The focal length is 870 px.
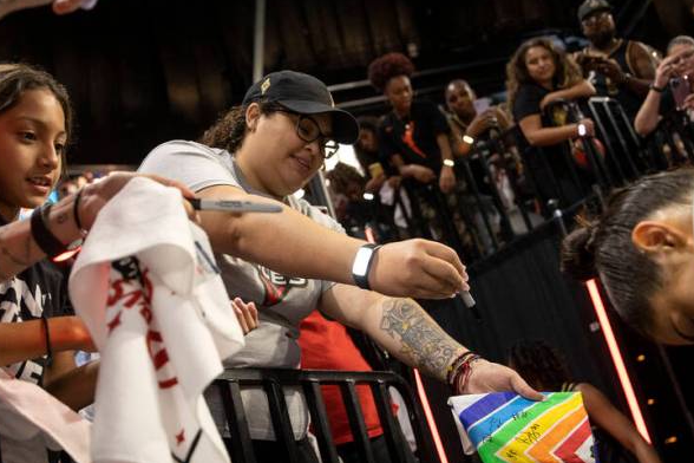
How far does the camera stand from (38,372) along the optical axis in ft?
6.65

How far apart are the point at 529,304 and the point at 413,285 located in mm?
4086

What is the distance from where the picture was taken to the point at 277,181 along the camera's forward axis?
2.63 m

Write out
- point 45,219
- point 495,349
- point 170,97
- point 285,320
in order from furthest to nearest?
point 170,97 → point 495,349 → point 285,320 → point 45,219

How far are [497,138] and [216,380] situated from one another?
4.74 metres

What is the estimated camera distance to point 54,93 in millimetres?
2208

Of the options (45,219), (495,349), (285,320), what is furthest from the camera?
(495,349)

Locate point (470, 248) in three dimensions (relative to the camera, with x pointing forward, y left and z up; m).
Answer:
(6.50, -0.93, -0.13)

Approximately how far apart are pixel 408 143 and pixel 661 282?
5098 mm

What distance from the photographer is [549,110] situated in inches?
228

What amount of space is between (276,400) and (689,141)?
13.0 feet

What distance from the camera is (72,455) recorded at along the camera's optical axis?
5.36 feet

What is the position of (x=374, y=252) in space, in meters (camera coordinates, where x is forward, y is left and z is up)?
(1.96, -0.06, -0.05)

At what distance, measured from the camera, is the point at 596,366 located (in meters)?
5.30

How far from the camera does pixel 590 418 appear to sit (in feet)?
15.4

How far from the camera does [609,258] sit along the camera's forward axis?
1834mm

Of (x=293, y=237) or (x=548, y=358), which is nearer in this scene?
(x=293, y=237)

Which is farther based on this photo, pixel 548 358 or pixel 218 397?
pixel 548 358

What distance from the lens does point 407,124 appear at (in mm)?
6749

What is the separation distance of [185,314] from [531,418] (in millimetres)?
1505

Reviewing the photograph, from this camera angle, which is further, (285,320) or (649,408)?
(649,408)

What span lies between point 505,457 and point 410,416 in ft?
1.30

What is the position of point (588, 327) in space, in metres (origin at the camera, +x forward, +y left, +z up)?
(5.32, -1.49, -0.59)
